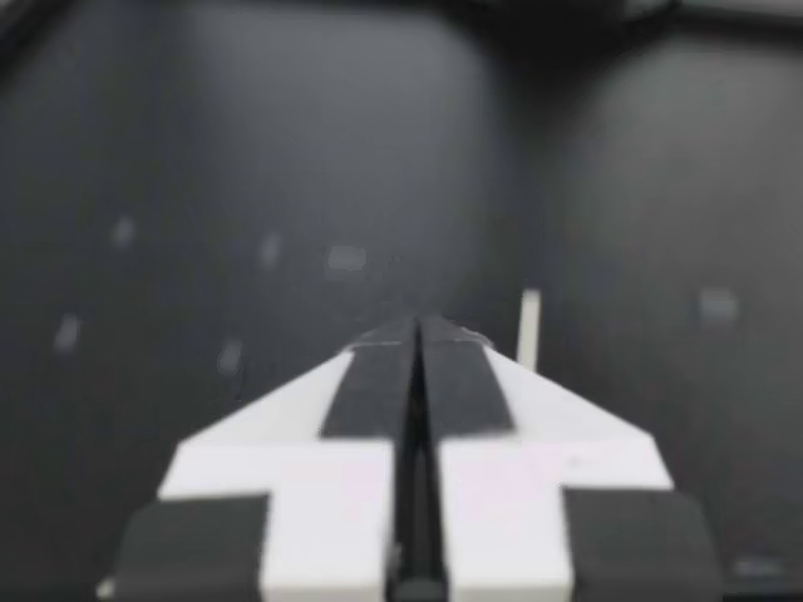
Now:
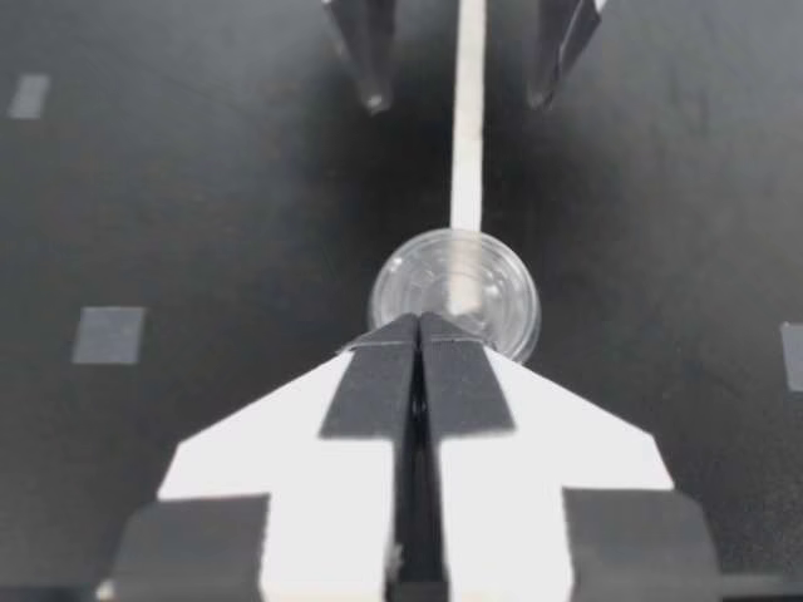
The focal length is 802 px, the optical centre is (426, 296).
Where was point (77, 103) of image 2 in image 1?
[264, 366]
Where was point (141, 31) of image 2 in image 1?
[310, 322]
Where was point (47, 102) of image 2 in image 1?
[244, 363]
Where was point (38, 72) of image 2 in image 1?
[240, 342]
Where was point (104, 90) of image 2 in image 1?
[283, 359]
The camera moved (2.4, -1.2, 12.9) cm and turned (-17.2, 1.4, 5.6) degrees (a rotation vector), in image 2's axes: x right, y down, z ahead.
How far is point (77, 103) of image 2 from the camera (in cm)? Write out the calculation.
Match in image 1: (264, 366)
Lens distortion: small
Without the rotation = (264, 366) rotated by (17.2, -1.4, -5.6) degrees = (236, 140)
Shift in x = 236 - 77 = 159 px
Pixels from centre = 236 - 426 = -190 px
Depth = (focal length * move right - pixels from centre * move ahead) / shift = (802 * 2.4 - (-190) * 12.9) / 159 = (1924.8 - (-2451)) / 159 = 4375.8 / 159 = 27.5 cm
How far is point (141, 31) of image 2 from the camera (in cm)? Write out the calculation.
Match in image 1: (310, 322)
Lens distortion: small
Without the rotation = (310, 322) rotated by (17.2, -1.4, -5.6) degrees = (277, 89)
Shift in x = 277 - 141 = 136 px
Pixels from centre = 277 - 426 = -149 px
Depth = (focal length * move right - pixels from centre * move ahead) / shift = (802 * 2.4 - (-149) * 12.9) / 136 = (1924.8 - (-1922.1)) / 136 = 3846.9 / 136 = 28.3 cm
